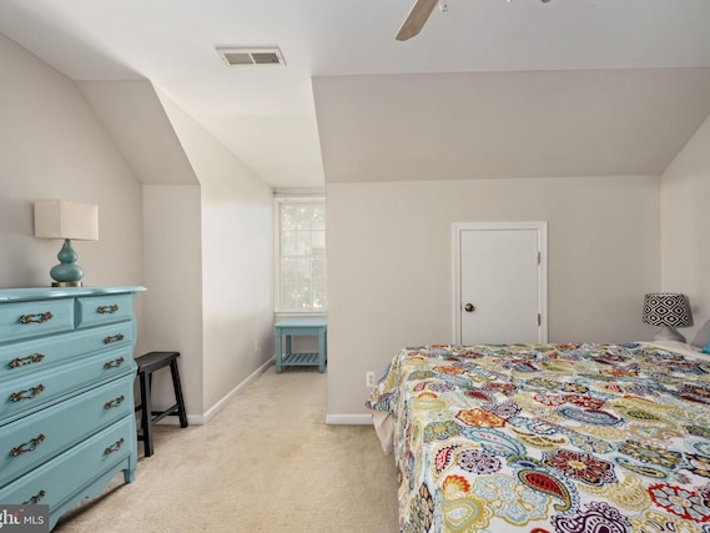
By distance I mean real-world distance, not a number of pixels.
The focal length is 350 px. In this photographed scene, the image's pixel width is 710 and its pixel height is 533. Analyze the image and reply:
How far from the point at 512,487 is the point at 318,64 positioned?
2269 millimetres

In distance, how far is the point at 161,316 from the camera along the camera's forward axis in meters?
3.00

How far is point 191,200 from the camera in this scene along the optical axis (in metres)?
3.00

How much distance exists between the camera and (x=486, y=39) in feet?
6.21

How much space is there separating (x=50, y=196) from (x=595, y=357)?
340 centimetres

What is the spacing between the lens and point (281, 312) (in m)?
5.14

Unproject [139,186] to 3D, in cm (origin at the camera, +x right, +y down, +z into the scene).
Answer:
(-181, -67, 297)

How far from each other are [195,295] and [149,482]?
1.37 meters

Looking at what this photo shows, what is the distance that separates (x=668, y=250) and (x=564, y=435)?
2.58m

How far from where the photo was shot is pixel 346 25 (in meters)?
1.80

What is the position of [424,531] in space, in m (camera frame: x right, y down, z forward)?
(0.20, 0.75, 0.99)

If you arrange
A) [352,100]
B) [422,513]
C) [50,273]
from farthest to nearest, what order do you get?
[352,100], [50,273], [422,513]

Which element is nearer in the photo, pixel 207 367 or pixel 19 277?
pixel 19 277

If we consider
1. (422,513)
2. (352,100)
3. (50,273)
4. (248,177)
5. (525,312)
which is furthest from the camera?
(248,177)

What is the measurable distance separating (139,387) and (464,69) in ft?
11.0

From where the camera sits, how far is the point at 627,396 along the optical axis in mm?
1390

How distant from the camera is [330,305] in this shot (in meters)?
2.98

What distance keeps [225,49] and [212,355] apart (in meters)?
2.42

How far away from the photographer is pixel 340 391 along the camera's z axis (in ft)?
9.75

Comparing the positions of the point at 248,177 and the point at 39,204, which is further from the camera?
the point at 248,177

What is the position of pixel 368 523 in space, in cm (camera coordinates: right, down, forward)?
(7, 131, 178)

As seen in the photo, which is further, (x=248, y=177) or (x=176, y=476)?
(x=248, y=177)

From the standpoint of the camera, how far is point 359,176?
9.57ft
